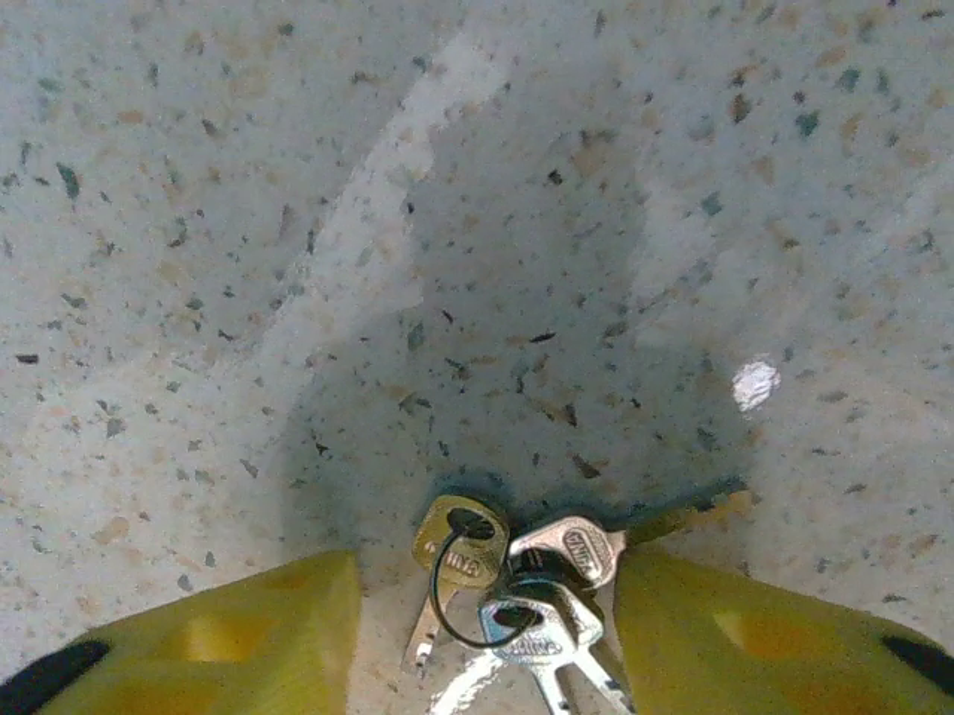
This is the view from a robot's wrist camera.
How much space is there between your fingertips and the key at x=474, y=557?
6 mm.

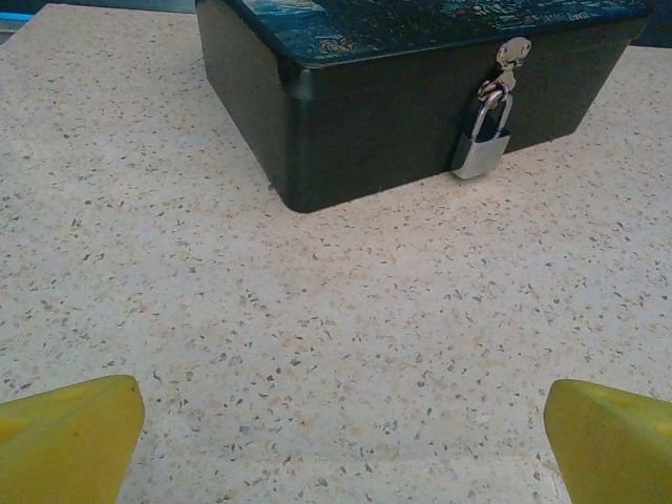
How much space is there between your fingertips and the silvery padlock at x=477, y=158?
193 mm.

